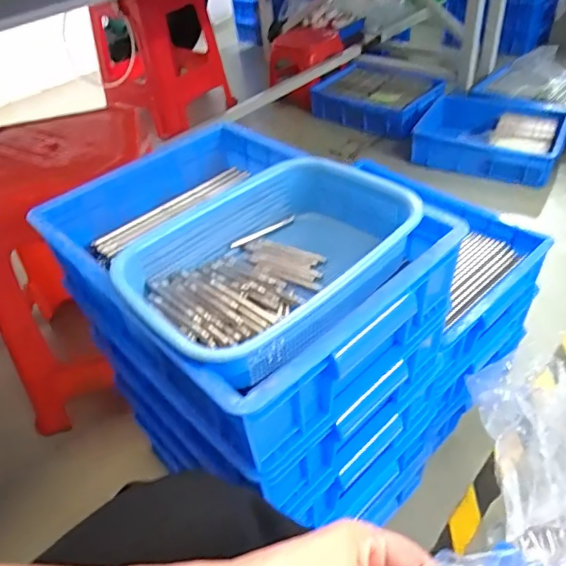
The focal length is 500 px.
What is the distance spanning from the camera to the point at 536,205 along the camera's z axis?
138.1cm

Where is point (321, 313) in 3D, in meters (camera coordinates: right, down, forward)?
(0.034, 0.027, 0.453)

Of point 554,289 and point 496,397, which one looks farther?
point 554,289

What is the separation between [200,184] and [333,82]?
1.41 meters

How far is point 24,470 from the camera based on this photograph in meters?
1.00

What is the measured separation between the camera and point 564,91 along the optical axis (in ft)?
5.24

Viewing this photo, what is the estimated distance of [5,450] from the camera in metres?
0.99

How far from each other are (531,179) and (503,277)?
0.82 metres

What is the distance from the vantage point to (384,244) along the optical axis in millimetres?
464

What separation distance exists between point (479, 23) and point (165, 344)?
1.80 m

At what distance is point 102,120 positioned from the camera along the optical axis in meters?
0.91

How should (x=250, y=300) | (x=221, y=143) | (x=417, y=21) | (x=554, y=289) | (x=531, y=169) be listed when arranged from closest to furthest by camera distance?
(x=250, y=300), (x=221, y=143), (x=554, y=289), (x=531, y=169), (x=417, y=21)

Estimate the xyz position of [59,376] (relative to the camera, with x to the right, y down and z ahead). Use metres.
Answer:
(-0.396, 0.166, 0.894)

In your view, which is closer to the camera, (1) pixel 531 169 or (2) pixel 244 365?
(2) pixel 244 365

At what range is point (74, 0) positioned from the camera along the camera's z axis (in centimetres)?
69.4

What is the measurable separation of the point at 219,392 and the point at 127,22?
6.448 feet

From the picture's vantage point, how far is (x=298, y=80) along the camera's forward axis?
1.84 m

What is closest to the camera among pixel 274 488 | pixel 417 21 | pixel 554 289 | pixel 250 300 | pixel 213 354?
pixel 213 354

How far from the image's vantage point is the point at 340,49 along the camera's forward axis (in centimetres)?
195.5

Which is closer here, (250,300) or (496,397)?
(250,300)

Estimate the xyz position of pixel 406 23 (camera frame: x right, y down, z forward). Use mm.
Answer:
(557, -1173, 2282)

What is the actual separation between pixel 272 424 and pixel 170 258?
21.6 cm

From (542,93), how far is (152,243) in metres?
1.56
